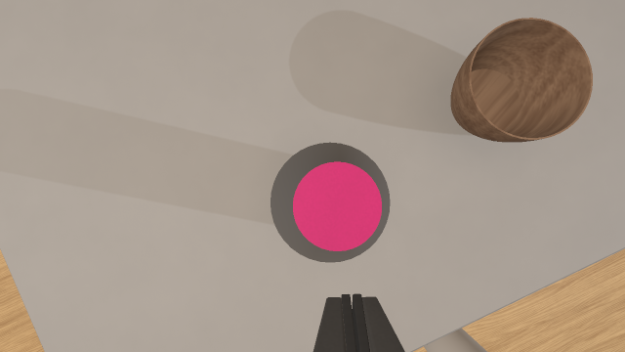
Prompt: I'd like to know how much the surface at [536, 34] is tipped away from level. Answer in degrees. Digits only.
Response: 85

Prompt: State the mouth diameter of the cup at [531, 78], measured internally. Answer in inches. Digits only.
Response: 3.0

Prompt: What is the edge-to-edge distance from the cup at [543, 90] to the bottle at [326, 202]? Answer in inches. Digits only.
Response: 3.3

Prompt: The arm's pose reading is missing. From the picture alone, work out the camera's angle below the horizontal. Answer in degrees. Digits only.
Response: 87

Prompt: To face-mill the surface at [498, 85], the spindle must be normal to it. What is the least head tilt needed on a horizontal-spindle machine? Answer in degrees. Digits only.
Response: 90

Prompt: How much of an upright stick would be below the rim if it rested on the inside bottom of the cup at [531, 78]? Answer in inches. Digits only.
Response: 2.5

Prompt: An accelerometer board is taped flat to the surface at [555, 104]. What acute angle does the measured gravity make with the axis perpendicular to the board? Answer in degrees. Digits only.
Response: 81

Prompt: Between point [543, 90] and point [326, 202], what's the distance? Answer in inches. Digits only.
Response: 9.4

